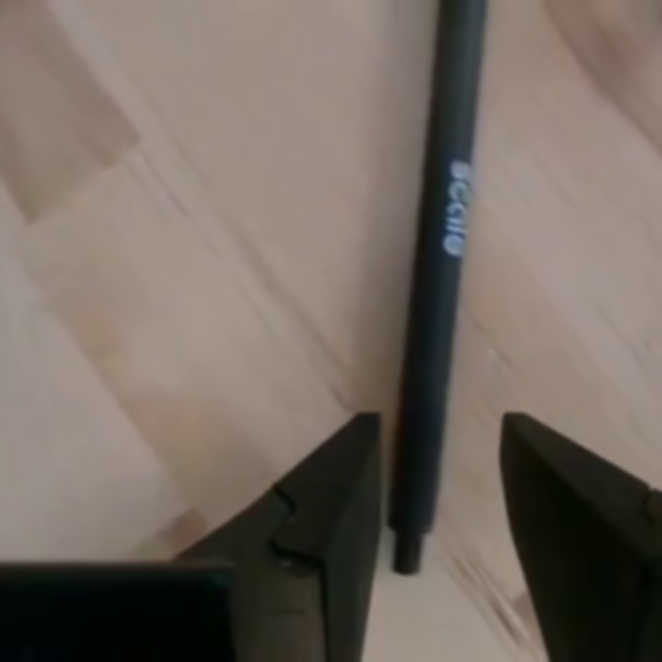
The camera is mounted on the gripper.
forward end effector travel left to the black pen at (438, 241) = 23 mm
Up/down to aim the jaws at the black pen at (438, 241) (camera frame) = Up
